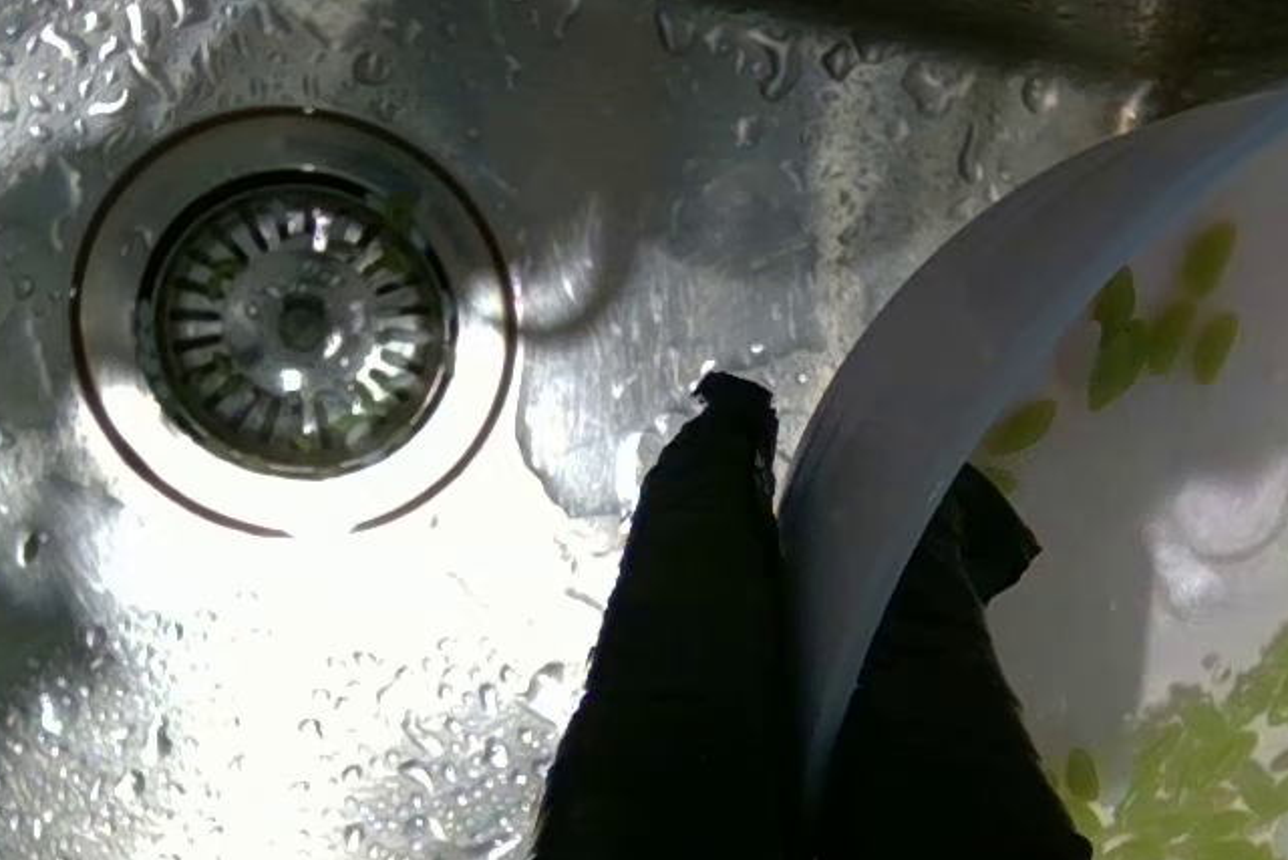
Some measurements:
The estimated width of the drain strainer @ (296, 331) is 11.6 centimeters.
